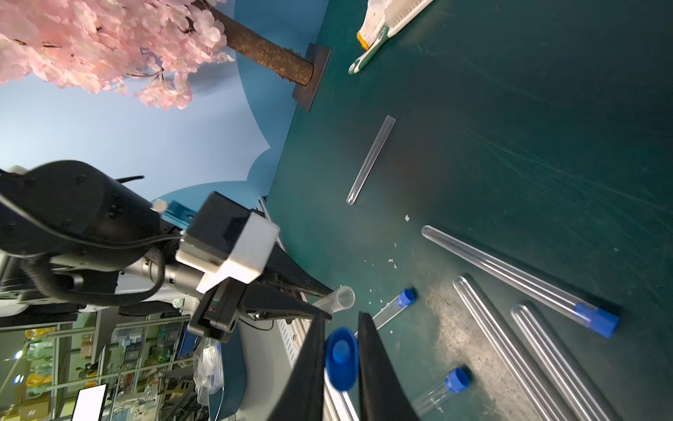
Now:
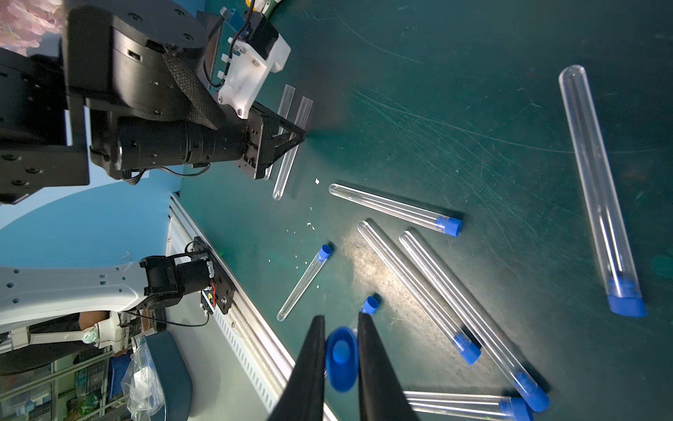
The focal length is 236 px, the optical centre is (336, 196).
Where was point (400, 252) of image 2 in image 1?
[509, 329]
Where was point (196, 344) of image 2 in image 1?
[258, 345]
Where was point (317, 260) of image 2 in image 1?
[396, 304]
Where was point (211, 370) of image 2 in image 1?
[266, 373]
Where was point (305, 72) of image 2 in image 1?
[410, 105]
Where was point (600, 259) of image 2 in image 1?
out of view
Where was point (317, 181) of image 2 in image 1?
[407, 218]
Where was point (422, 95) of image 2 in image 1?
[565, 146]
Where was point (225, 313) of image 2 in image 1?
[288, 322]
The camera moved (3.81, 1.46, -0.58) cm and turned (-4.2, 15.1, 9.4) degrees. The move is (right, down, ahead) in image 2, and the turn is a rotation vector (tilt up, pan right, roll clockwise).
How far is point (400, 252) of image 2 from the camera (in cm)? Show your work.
Same point in image 1: (509, 329)
Lens distortion: small, but non-square pixels can throw off triangulation
Depth by eye ≈ 25.9 cm
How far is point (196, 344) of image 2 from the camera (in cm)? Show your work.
Same point in image 1: (258, 345)
Lens distortion: small, but non-square pixels can throw off triangulation
Depth by eye ≈ 59.8 cm
